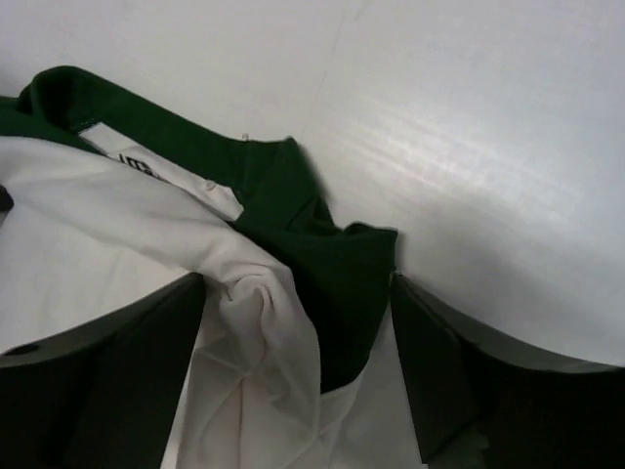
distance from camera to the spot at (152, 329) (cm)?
about 10.0 centimeters
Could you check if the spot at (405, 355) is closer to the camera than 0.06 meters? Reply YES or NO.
NO
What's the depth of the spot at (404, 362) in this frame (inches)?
about 5.0 inches
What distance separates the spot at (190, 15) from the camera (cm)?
about 19.2 centimeters
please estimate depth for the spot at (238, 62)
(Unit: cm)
about 18.4 centimeters
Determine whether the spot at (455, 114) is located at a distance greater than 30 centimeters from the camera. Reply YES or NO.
NO
